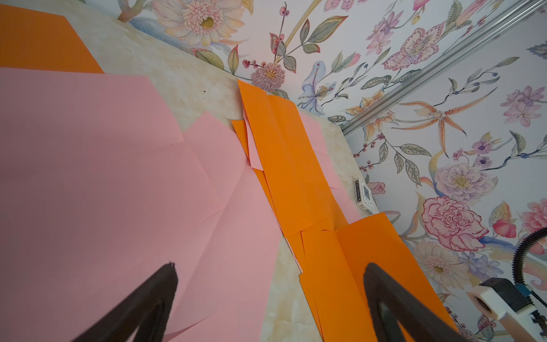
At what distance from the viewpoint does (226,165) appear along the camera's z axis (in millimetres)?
296

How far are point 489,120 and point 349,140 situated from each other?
39.6cm

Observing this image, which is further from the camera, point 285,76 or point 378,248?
point 285,76

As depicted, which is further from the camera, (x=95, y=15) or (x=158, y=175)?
(x=95, y=15)

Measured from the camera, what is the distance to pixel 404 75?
627 mm

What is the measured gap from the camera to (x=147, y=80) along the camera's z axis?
0.27m

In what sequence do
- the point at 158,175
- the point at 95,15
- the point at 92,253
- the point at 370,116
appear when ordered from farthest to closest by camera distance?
the point at 370,116 → the point at 95,15 → the point at 158,175 → the point at 92,253

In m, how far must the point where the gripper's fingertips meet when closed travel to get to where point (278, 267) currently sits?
0.20

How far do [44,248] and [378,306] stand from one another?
226 millimetres

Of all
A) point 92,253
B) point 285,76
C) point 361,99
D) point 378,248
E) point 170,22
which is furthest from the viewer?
point 361,99

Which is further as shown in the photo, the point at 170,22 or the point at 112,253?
the point at 170,22

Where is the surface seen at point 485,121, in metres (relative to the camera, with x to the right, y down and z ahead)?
(0.608, -0.119, 0.541)

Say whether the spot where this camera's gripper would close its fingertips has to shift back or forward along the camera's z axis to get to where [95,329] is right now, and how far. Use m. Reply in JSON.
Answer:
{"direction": "back", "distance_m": 0.036}

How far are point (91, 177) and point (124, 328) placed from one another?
0.565 ft

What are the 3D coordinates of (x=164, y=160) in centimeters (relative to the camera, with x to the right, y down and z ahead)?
(-13.0, -0.8, 23.4)

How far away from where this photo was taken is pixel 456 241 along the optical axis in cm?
56.7

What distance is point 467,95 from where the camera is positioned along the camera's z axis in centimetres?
57.1

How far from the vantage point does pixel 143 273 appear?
0.577 ft

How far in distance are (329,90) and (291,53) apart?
20.3cm

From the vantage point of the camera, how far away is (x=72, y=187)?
16.8 centimetres

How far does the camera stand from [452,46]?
1.865 feet

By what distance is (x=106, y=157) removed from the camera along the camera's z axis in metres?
0.20

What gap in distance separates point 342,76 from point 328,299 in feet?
1.68

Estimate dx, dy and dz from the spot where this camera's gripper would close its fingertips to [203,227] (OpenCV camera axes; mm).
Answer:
(-81, 18, 136)

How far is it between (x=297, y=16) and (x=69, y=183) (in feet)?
1.34

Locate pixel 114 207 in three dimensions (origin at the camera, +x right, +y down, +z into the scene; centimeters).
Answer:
(-14.9, 3.6, 18.2)

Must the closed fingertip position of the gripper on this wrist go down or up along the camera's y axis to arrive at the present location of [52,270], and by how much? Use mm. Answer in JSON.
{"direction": "down", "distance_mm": 22}
